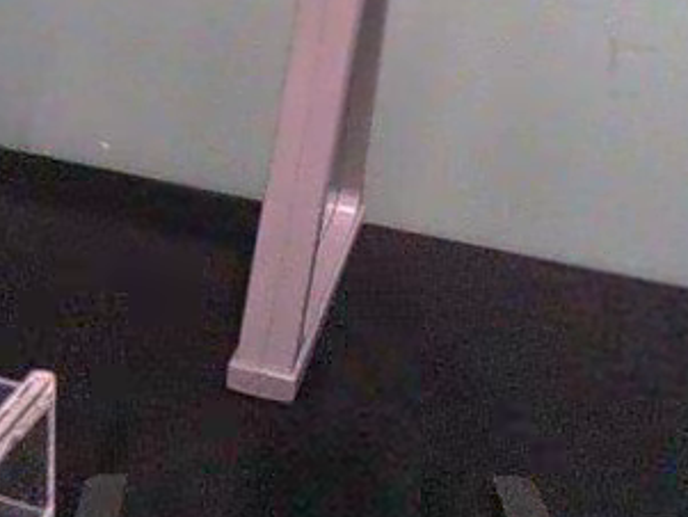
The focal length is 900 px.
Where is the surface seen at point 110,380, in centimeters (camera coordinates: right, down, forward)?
(-8.4, 4.4, 32.2)

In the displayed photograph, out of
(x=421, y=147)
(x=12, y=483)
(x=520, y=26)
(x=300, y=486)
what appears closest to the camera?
(x=12, y=483)

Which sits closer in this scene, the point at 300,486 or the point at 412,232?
the point at 300,486

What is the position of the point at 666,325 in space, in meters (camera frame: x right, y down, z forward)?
(0.149, 0.031, 0.433)

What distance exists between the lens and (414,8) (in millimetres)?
436

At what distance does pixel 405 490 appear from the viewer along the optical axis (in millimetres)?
299

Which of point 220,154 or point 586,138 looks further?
point 220,154

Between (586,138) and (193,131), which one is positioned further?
(193,131)

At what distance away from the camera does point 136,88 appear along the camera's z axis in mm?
479

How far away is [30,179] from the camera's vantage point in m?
0.464

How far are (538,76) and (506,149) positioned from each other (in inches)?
1.57

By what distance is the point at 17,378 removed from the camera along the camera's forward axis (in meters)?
0.314

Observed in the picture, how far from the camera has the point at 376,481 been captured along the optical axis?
0.301m

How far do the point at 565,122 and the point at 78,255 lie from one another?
0.243m

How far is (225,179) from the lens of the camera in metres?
0.494

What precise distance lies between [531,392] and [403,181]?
14.9 centimetres

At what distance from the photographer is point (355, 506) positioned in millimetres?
288

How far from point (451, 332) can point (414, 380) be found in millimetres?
44

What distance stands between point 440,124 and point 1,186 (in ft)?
0.744

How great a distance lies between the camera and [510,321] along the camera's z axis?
411mm

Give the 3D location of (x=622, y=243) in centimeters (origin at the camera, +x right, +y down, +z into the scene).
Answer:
(14.2, -0.8, 47.3)

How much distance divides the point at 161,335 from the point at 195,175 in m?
0.162

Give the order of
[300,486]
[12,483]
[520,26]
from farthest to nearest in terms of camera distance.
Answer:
[520,26] → [300,486] → [12,483]
